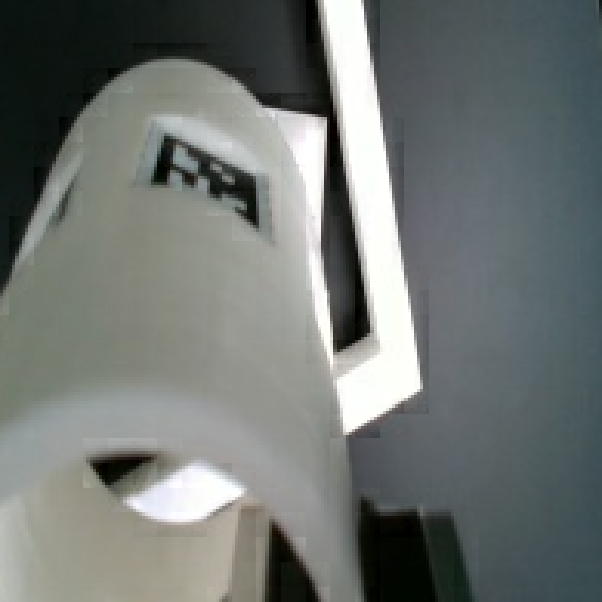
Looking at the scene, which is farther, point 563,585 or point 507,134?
point 563,585

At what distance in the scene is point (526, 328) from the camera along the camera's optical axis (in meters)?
0.321

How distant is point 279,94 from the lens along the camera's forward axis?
0.295 meters

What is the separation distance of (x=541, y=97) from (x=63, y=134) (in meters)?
0.293

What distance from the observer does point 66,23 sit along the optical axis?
0.934ft

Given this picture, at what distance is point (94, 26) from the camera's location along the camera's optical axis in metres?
0.286

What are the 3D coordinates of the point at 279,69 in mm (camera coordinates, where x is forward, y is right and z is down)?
(293, -13, -79)

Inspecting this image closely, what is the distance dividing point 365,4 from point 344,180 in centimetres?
6.1

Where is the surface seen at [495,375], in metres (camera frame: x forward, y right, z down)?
(0.323, 0.129, 0.028)

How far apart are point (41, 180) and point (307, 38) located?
16.5 cm

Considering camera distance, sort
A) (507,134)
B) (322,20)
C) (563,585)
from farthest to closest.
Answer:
(563,585), (507,134), (322,20)

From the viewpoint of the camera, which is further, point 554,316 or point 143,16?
point 554,316

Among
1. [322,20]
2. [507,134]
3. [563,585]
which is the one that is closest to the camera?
[322,20]

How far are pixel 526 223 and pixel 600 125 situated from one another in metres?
0.059

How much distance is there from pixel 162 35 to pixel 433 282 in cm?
18.8

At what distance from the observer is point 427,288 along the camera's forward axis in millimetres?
314

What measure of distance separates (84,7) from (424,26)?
0.201 metres

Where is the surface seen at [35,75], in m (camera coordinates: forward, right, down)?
(0.287, -0.155, -0.074)

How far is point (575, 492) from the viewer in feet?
1.103

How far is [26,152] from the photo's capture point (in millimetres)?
291

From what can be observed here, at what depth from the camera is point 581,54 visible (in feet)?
0.999

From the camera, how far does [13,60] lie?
0.936ft
